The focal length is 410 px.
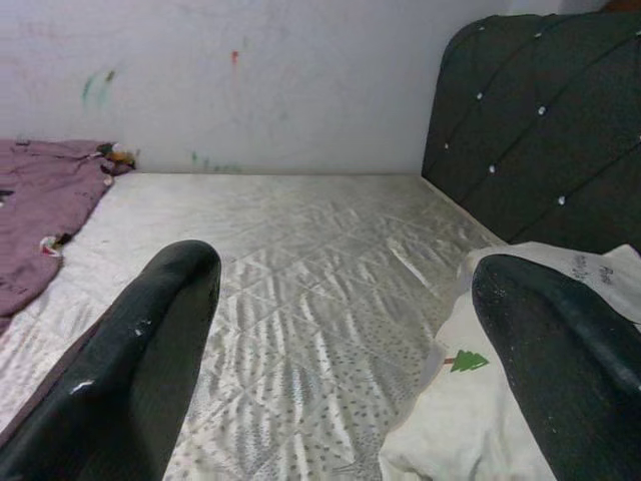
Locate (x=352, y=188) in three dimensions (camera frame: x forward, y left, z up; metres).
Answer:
(1.414, -0.099, 0.178)

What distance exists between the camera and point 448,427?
46.0cm

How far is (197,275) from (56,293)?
0.85 metres

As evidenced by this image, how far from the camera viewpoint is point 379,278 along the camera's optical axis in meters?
0.93

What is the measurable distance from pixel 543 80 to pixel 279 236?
2.462 feet

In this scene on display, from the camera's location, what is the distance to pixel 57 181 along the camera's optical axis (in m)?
1.18

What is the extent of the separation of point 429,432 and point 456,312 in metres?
0.22

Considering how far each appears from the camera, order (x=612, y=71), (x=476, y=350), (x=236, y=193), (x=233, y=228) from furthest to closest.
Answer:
(x=236, y=193) → (x=233, y=228) → (x=612, y=71) → (x=476, y=350)

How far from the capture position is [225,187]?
1339 mm

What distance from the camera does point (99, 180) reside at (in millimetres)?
1241

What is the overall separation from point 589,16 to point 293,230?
85.7 centimetres

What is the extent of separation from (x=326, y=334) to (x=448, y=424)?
1.024 ft

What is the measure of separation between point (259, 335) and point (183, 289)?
0.67 metres

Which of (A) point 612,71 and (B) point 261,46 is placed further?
(B) point 261,46

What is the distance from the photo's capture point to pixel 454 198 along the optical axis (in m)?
1.37

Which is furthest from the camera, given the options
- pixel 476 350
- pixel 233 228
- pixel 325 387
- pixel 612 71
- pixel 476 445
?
pixel 233 228

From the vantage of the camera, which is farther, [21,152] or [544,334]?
[21,152]

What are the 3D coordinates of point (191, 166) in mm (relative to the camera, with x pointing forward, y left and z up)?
(1444, 467, 260)

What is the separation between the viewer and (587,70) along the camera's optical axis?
0.87 m

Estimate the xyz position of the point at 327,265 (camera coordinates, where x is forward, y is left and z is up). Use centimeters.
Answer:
(95.5, -0.8, -5.8)

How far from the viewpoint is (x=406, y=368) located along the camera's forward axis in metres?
0.68

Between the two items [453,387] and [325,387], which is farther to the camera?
[325,387]

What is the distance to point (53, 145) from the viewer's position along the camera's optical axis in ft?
4.24
